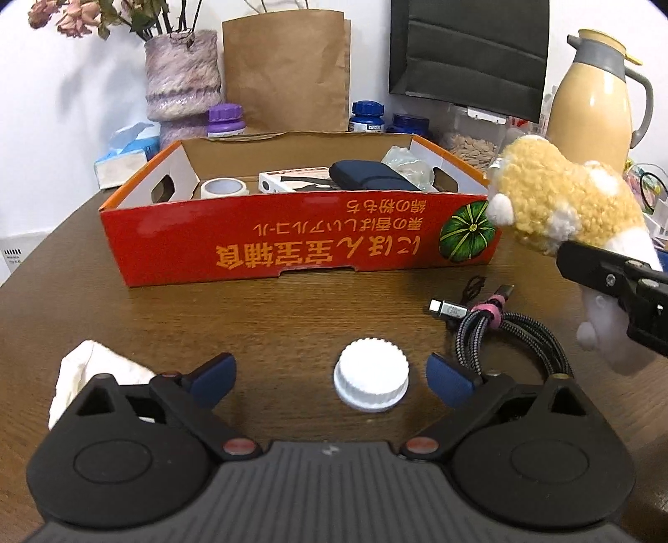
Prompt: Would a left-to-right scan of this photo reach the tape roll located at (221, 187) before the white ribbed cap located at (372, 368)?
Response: yes

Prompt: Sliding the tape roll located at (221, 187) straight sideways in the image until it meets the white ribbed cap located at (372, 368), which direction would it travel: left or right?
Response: right

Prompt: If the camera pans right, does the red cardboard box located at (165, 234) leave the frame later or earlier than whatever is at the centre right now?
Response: earlier

